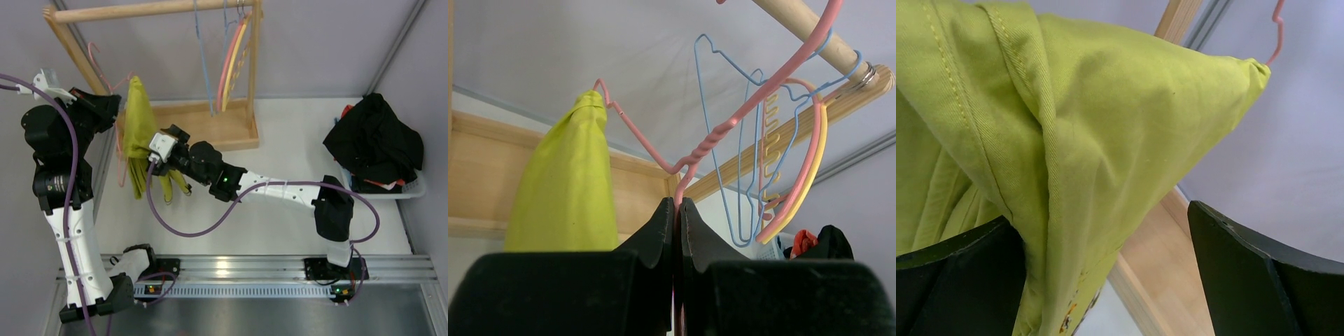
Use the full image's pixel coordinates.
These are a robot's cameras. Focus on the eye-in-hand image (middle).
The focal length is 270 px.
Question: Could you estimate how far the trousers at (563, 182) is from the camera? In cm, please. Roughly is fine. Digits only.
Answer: 27

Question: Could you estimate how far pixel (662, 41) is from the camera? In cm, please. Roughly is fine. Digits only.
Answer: 58

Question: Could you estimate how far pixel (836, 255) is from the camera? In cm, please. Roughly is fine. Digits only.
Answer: 74

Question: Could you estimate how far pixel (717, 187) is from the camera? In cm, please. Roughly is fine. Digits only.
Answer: 65

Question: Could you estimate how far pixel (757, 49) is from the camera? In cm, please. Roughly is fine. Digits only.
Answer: 60

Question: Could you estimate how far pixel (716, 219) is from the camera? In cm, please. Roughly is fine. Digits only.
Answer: 90

